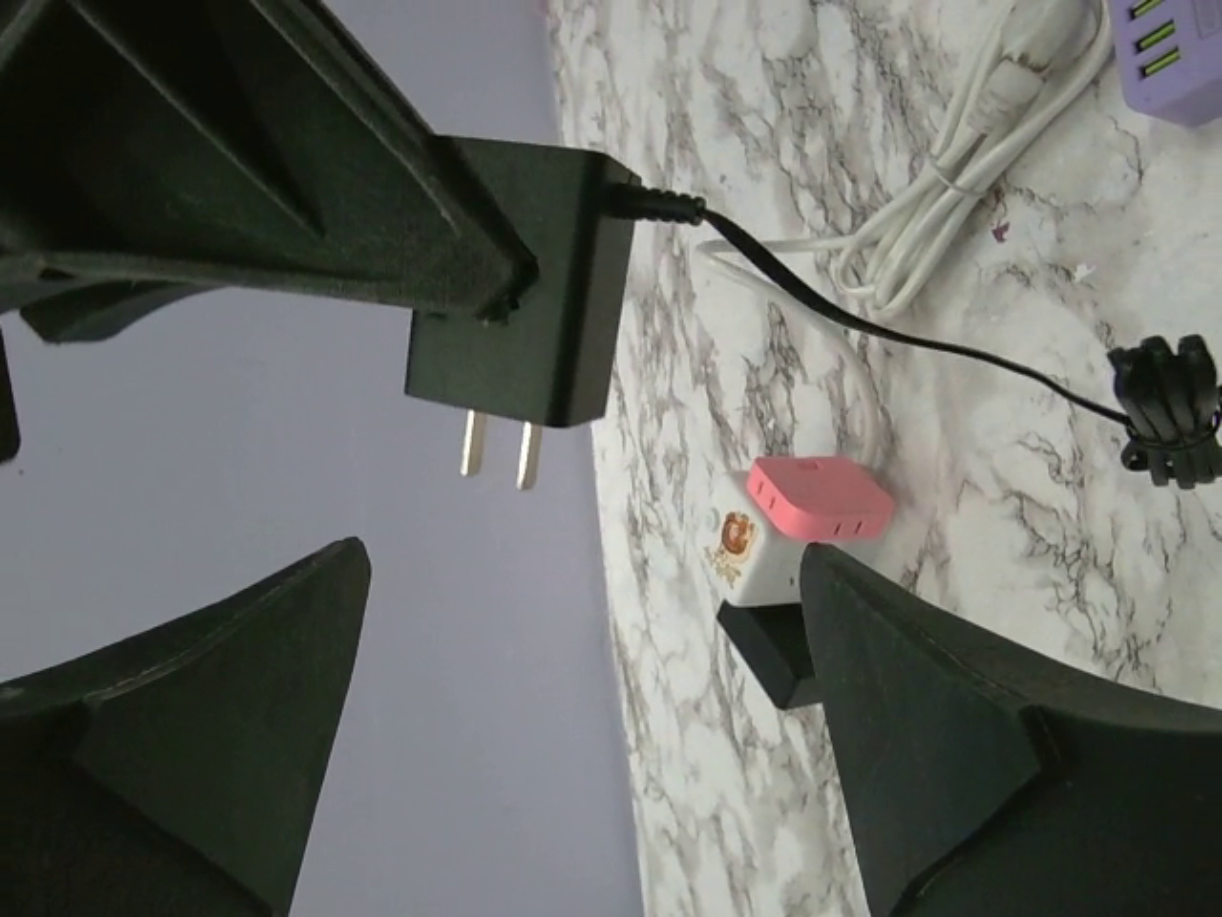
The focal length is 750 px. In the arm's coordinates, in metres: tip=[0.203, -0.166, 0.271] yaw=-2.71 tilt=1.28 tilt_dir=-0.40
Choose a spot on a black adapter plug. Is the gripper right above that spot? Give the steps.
Black adapter plug: at (531, 367)
Where the gripper would land: right of the image
Gap right in the image ~ 0.009 m (as if seen from straight overhead; perspective puts the point's pixel left of the landing spot)
Gap up in the image ~ 0.038 m
Image right, in the arm's axes = (cos(yaw), sin(yaw)) = (cos(-2.71), sin(-2.71)) = (-0.908, -0.418)
Image up, in the arm's axes = (-sin(yaw), cos(yaw)) = (0.418, -0.908)
Move = gap right * image right + gap up * image up = 0.009 * (-0.908, -0.418) + 0.038 * (0.418, -0.908) = (0.008, -0.038) m
Goal = tip + move = (0.203, -0.166) + (0.008, -0.038) = (0.211, -0.204) m
Length of the move = sqrt(0.008**2 + (-0.038)**2) = 0.039 m
Lined up (within 0.02 m)? 0.039 >= 0.02, so no
